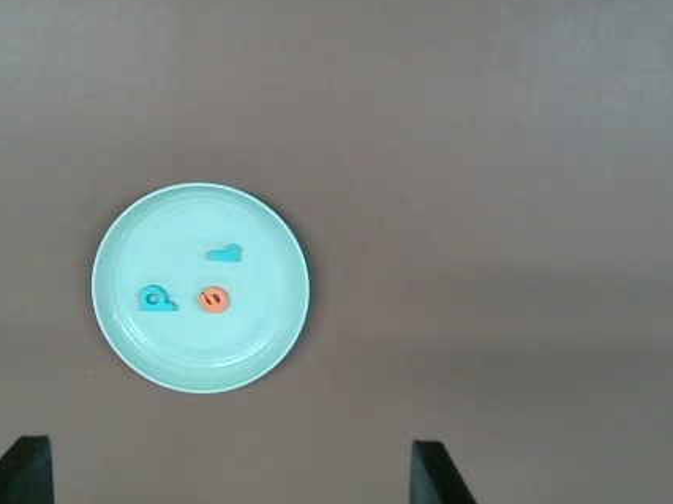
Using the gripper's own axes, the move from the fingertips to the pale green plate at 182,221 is 7 cm left, 2 cm up and 41 cm forward.
